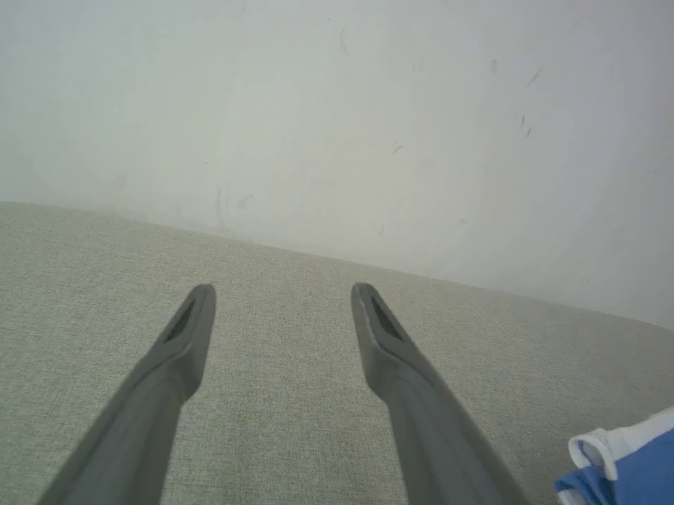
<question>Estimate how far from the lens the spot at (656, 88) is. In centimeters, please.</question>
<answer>Approx. 53.5 centimeters</answer>
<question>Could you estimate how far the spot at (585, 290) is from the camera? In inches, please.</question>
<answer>Approx. 28.5 inches</answer>
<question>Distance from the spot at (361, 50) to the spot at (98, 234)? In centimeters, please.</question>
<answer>Approx. 38.2 centimeters</answer>
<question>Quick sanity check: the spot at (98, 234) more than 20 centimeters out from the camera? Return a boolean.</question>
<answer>True</answer>
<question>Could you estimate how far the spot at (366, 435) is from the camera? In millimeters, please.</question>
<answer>Approx. 211 millimeters</answer>
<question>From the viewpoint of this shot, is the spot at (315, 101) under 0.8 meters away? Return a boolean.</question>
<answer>True</answer>
